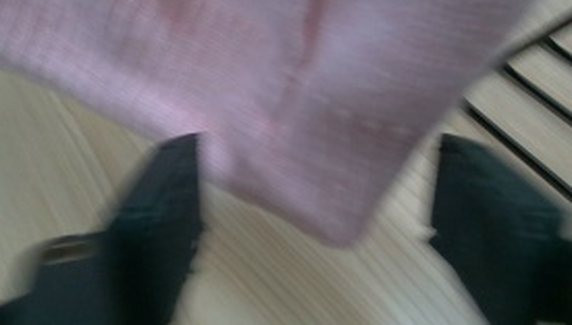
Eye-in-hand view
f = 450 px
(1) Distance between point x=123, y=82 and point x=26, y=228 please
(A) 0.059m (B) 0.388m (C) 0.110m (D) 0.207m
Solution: (C) 0.110m
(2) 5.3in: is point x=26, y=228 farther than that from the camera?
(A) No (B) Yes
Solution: (B) Yes
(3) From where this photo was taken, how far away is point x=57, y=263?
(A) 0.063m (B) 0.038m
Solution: (A) 0.063m
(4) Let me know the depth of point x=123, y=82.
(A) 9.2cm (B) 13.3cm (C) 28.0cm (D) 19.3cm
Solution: (B) 13.3cm
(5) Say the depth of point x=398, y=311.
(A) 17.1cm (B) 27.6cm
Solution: (A) 17.1cm
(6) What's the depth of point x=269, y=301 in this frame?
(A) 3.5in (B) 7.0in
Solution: (B) 7.0in
